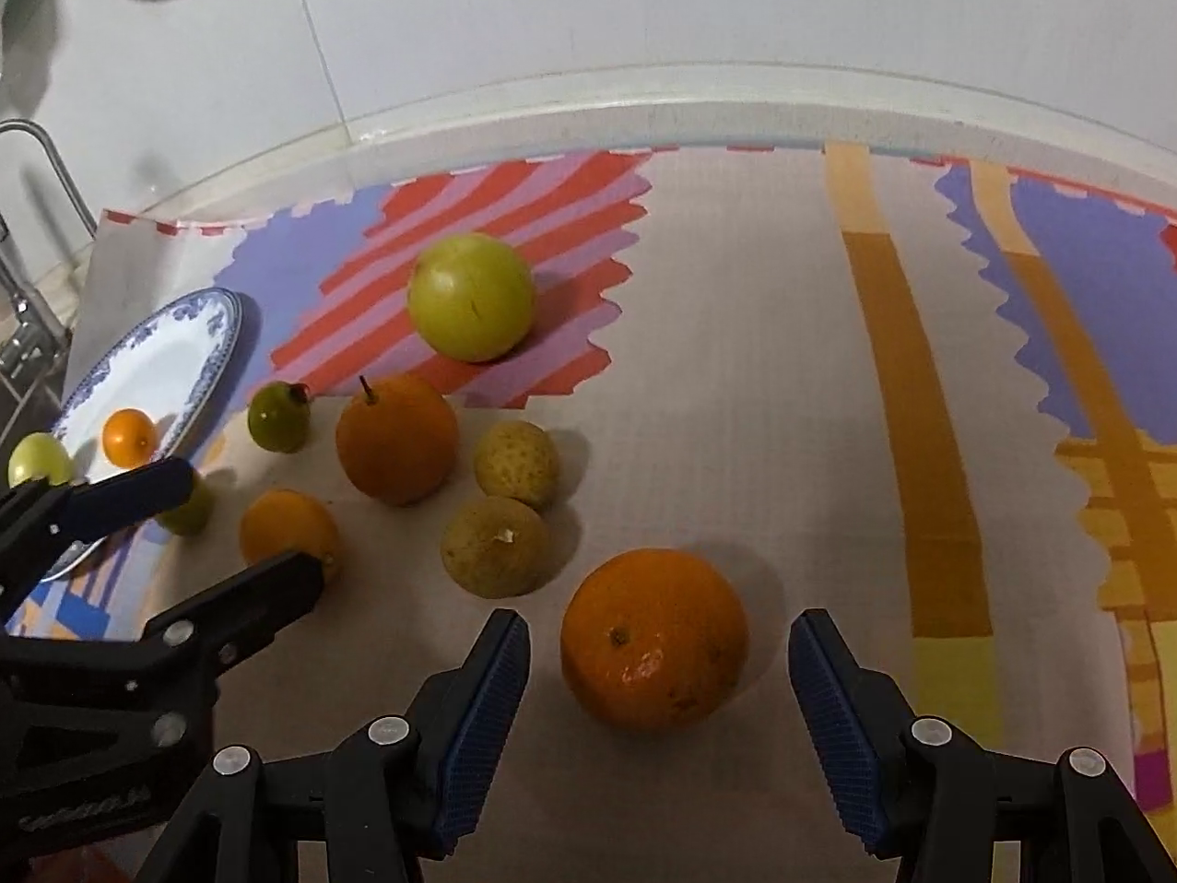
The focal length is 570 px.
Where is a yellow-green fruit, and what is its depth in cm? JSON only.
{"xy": [514, 463], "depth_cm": 15.5}
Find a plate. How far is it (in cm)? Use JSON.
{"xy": [192, 363], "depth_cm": 24.2}
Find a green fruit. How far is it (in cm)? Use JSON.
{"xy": [468, 297], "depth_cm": 18.2}
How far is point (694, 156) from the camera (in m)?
0.286
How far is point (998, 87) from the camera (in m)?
0.232
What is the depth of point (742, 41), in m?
0.246
